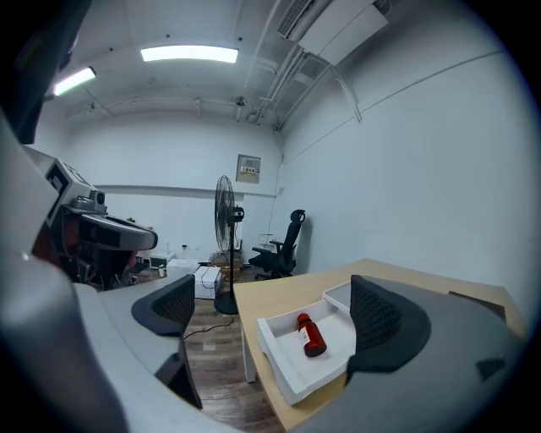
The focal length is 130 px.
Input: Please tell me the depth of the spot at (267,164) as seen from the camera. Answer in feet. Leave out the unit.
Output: 8
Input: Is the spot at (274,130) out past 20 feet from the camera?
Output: No
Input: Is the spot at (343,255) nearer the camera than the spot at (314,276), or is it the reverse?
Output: spot at (314,276)
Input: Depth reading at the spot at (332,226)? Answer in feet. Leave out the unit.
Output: 4
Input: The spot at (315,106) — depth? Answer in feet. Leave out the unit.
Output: 5
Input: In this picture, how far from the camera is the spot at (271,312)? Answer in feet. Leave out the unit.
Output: 1
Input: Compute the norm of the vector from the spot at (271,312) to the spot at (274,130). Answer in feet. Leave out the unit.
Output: 10
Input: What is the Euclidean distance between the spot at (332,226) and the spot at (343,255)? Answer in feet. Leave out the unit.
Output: 1
